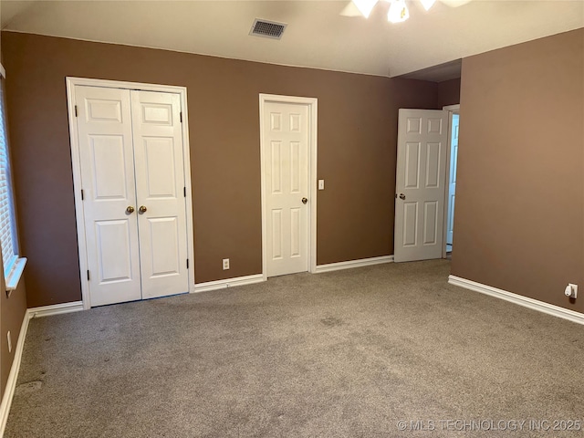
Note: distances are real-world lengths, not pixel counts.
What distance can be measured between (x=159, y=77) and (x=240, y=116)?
0.85m

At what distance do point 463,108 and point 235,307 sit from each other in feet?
10.0

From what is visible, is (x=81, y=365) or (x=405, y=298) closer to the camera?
(x=81, y=365)

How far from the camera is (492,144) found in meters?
3.73

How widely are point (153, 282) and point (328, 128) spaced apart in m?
2.57

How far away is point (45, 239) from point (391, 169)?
154 inches

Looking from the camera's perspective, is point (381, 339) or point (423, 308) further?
point (423, 308)

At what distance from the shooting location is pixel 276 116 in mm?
4270

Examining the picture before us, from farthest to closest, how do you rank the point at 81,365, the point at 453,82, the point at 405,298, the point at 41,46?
the point at 453,82
the point at 405,298
the point at 41,46
the point at 81,365

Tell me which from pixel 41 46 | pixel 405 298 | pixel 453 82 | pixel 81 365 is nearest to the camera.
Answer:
pixel 81 365

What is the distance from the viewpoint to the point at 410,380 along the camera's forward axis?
7.75 ft

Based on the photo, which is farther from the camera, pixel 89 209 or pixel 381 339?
pixel 89 209

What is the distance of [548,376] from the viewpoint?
2398mm

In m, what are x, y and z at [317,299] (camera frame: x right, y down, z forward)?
(0.25, 0.80, 3.79)

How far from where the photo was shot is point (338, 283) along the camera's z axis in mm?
4297

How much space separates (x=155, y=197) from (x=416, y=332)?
8.65 ft

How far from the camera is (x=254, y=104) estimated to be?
13.3ft

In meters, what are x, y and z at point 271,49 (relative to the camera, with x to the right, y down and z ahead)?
(-0.21, -1.70, 3.84)

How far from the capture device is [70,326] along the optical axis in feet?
10.4

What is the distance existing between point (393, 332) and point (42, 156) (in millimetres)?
3240

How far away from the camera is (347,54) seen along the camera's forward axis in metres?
4.15

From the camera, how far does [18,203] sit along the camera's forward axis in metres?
3.17

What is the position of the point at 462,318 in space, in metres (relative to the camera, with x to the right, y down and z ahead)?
(1.46, 0.86, 3.29)
